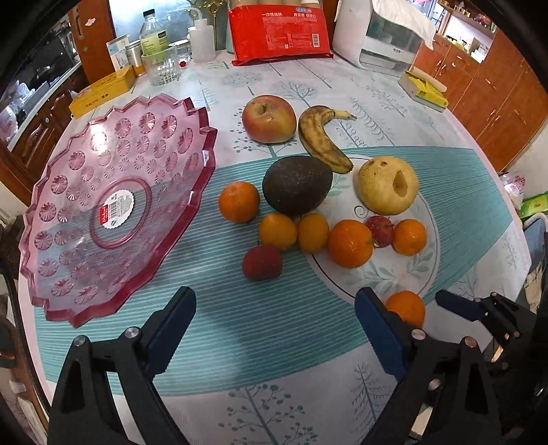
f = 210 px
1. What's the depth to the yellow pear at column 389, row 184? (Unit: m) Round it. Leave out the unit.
0.19
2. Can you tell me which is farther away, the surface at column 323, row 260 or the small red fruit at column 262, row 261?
surface at column 323, row 260
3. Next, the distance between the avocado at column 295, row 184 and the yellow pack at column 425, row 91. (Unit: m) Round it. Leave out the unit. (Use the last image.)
0.54
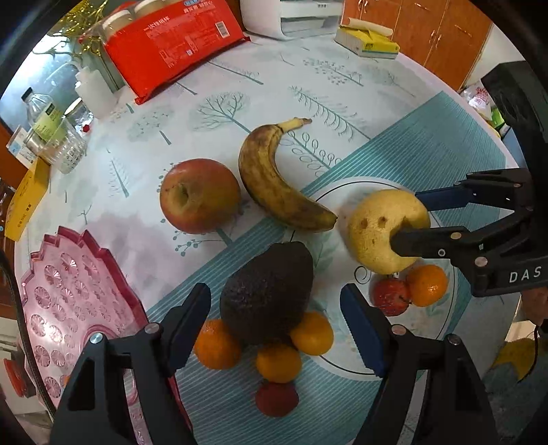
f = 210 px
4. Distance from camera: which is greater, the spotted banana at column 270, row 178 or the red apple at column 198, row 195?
spotted banana
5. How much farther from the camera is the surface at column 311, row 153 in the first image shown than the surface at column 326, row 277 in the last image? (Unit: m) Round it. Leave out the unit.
0.07
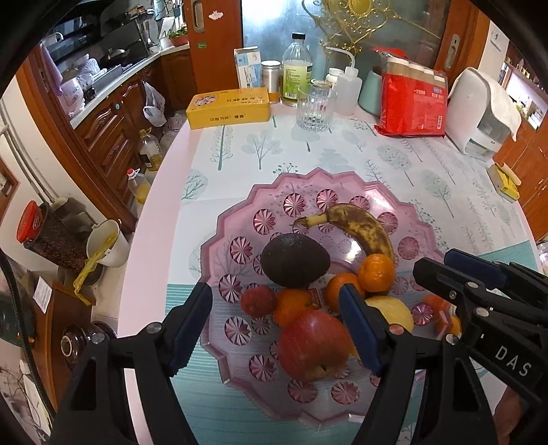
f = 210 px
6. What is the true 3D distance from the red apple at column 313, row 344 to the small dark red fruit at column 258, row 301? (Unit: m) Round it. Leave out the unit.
0.06
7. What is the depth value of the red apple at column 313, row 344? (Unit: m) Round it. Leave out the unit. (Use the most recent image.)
0.14
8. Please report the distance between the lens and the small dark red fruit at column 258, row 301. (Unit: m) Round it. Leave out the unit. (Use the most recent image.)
0.18
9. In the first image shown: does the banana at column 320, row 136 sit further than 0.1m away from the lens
yes
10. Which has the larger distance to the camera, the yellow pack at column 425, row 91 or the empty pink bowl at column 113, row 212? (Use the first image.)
yellow pack
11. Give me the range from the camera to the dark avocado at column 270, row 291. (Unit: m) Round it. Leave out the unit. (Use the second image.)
0.13
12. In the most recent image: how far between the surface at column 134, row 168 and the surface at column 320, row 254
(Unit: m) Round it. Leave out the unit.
1.45
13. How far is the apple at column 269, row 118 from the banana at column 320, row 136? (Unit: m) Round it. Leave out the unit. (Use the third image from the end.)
0.07
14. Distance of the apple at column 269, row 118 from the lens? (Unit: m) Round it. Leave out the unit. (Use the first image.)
0.21
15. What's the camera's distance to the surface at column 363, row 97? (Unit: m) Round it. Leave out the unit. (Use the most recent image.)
0.46
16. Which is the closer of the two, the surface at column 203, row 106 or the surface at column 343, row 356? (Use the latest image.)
surface at column 343, row 356
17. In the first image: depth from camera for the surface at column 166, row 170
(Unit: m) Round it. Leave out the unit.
0.21
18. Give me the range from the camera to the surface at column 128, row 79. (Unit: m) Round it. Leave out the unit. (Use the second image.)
0.22
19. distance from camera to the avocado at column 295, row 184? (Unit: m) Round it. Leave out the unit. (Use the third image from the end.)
0.18
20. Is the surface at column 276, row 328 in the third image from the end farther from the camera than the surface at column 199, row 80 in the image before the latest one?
no
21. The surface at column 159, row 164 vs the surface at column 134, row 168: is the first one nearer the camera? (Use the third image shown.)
no
